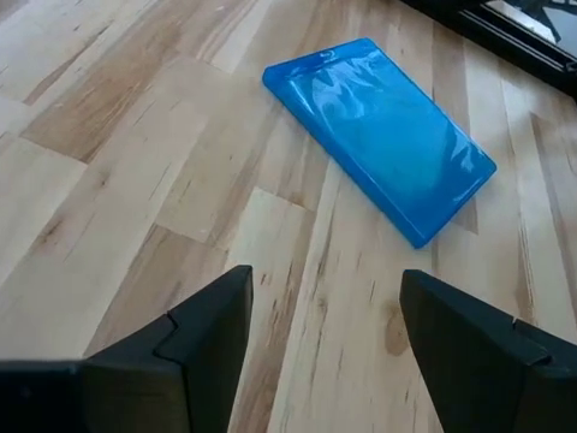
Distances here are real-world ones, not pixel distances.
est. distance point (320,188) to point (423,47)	0.271 m
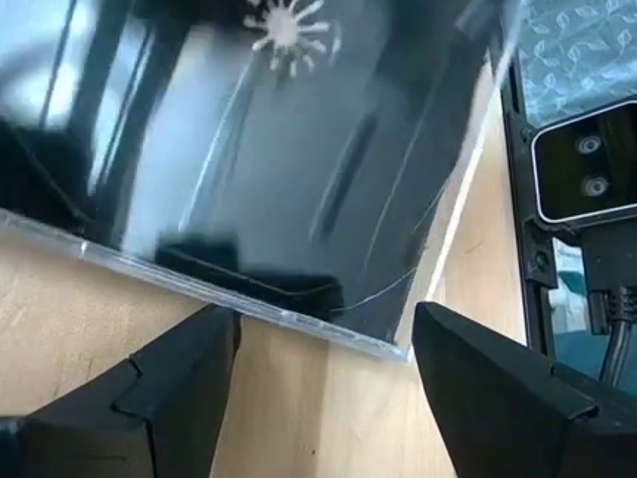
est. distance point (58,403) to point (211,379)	0.029 m
